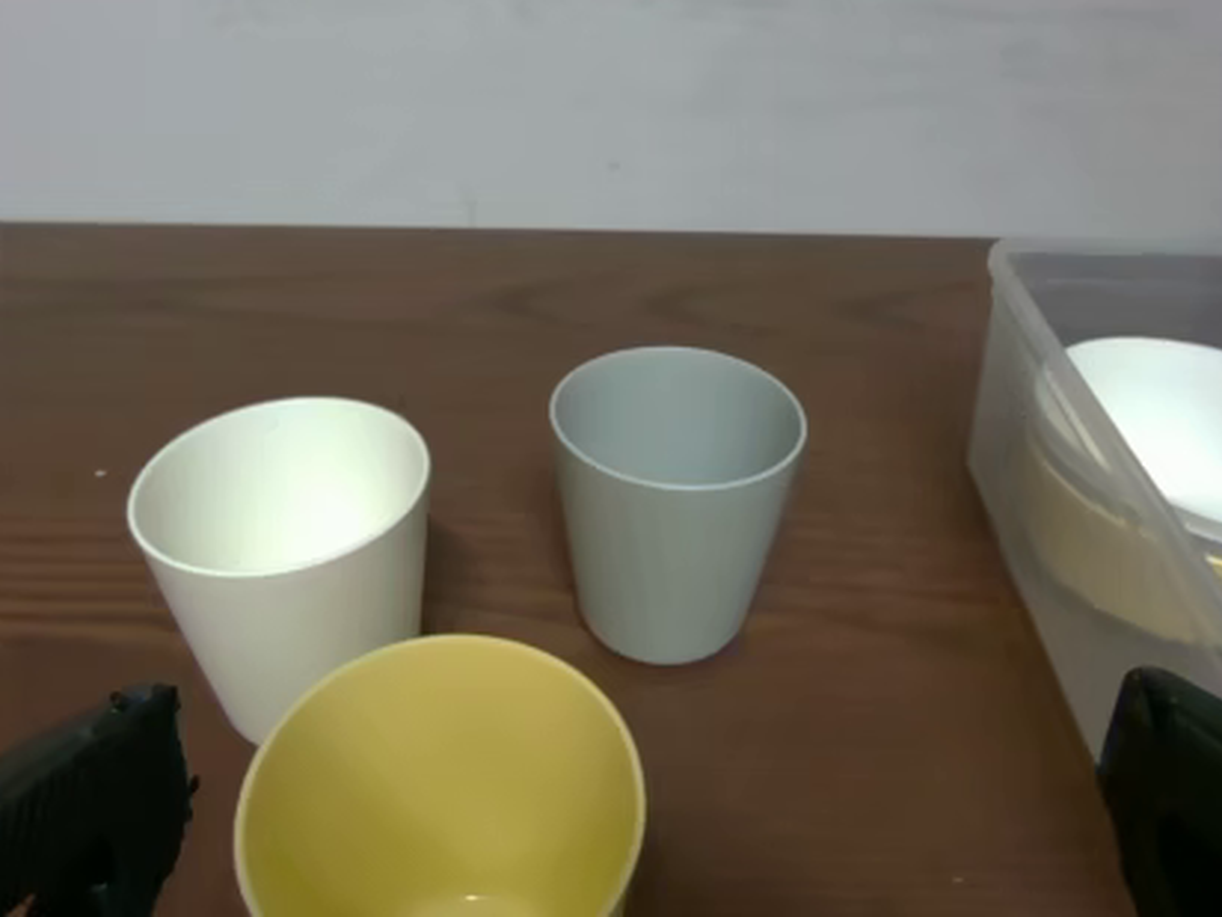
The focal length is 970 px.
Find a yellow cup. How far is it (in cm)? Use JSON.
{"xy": [446, 784], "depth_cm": 22.8}
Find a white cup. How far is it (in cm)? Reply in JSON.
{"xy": [674, 416], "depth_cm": 32.7}
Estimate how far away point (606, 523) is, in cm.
27.6
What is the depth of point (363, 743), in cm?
21.3
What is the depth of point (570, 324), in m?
0.504
